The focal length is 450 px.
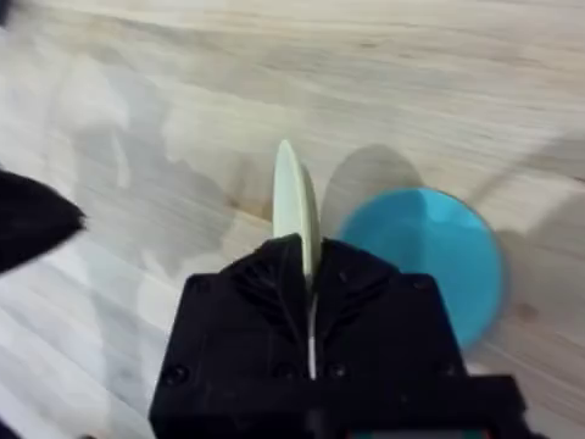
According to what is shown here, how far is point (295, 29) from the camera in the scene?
341mm

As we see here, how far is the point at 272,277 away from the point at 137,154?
32.5 cm

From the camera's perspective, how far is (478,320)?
275 mm

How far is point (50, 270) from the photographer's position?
0.51 m

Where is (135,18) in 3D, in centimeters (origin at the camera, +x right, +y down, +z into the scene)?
(-15.1, -19.4, 43.1)

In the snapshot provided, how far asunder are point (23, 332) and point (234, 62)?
41.4 cm

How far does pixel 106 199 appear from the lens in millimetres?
460

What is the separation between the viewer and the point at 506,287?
273mm

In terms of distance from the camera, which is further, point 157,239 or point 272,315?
point 157,239

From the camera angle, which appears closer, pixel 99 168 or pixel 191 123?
pixel 191 123

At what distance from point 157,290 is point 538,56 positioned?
1.181 ft

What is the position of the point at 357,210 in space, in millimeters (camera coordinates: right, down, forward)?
(46, -7, 313)

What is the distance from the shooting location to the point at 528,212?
26.5 cm

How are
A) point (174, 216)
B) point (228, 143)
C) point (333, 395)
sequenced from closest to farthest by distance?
point (333, 395)
point (228, 143)
point (174, 216)

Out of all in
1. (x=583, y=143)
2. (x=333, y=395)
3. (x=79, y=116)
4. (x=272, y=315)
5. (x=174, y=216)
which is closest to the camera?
(x=333, y=395)

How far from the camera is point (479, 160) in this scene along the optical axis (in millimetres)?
277

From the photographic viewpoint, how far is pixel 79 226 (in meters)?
0.26

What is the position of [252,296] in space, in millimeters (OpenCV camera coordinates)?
(-13, 25, 146)

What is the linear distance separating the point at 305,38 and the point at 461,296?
21.8 centimetres

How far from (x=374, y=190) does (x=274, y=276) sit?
6.85 inches

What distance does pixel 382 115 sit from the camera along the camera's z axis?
309 mm

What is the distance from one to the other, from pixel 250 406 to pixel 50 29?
1.775 ft
